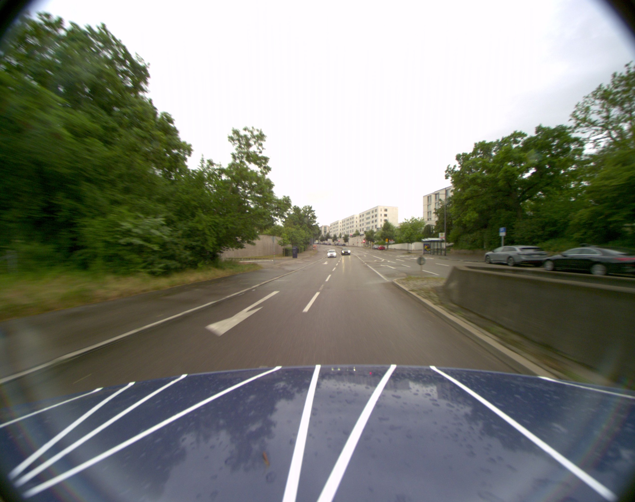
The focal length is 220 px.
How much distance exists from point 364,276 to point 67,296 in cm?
1268

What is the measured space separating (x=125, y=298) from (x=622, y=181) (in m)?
27.0

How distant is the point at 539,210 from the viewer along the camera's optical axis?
25.5 metres

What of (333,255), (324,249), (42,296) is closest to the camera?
(42,296)

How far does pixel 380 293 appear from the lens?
342 inches

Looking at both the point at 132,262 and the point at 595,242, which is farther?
the point at 595,242

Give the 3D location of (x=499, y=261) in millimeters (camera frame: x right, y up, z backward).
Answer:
(14491, -673, -17854)

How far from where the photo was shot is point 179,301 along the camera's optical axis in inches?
307

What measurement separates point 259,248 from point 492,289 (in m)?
44.4

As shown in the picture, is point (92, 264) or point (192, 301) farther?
point (92, 264)

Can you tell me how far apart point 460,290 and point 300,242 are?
47.1 metres

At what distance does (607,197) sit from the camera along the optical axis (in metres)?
14.7

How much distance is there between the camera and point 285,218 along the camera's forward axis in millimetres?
13445

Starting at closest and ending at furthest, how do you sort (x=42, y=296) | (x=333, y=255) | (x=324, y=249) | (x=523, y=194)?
(x=42, y=296)
(x=523, y=194)
(x=333, y=255)
(x=324, y=249)

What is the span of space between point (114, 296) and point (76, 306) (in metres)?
1.01

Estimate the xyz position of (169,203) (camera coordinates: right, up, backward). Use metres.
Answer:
(-7.81, 2.62, -11.68)

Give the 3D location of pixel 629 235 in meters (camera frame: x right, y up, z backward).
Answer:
(20.24, 1.15, -14.52)

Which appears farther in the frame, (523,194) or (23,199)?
(523,194)

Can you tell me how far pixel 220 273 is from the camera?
571 inches

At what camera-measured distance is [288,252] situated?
1792 inches

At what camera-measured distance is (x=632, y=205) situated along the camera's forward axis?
14.8 m

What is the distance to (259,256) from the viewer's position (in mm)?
44127

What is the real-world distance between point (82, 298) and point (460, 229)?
46256 mm
